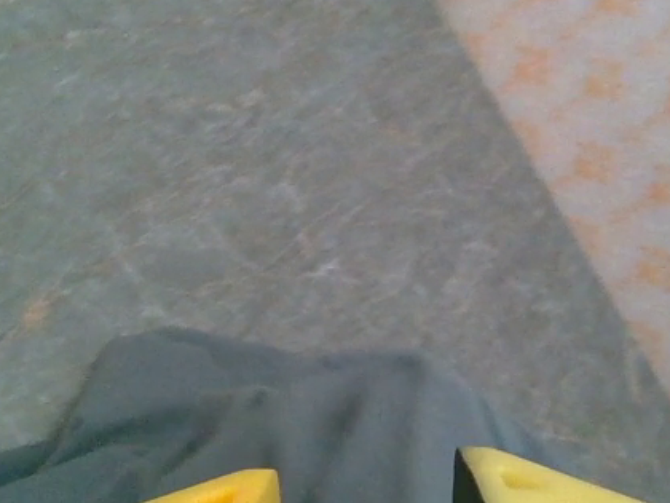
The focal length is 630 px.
Operator: Which is the closer of the two, point [398, 332] or point [31, 447]? Tell me briefly.
Robot: point [31, 447]
Operator: Is point [386, 340] more in the foreground than point [152, 414]?
Robot: No.
Operator: Is it more than 10 inches from the camera to point [160, 99]?
Robot: Yes.
Operator: depth from camera for point [562, 331]
Tell me briefly.
Robot: 23.8 inches from the camera.
Operator: Estimate the camera's range to point [597, 74]. Tell me briefly.
Robot: It's about 27.6 inches away.
Operator: From point [597, 74], how far is point [562, 331]? Tell me briefly.
Robot: Approximately 12.0 inches.
